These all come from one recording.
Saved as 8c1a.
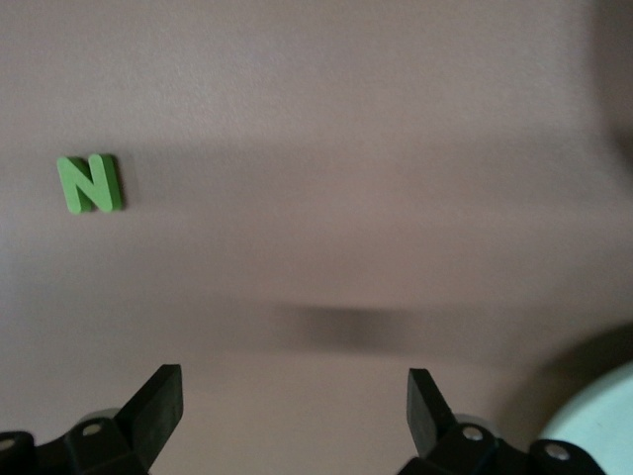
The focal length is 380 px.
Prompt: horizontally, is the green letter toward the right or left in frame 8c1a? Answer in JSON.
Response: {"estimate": "left"}

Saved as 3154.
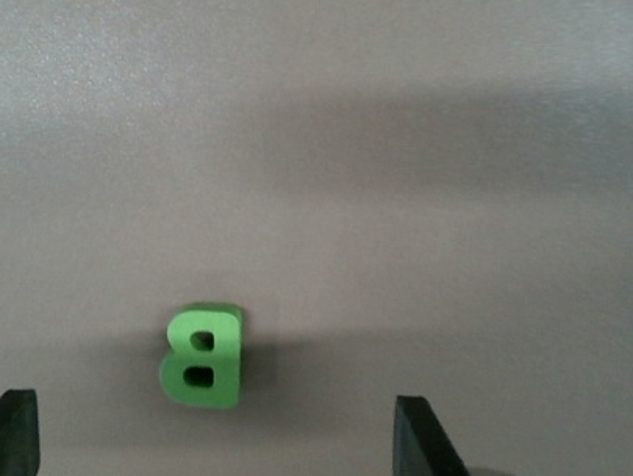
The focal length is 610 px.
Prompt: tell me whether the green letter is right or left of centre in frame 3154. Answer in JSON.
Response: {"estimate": "left"}

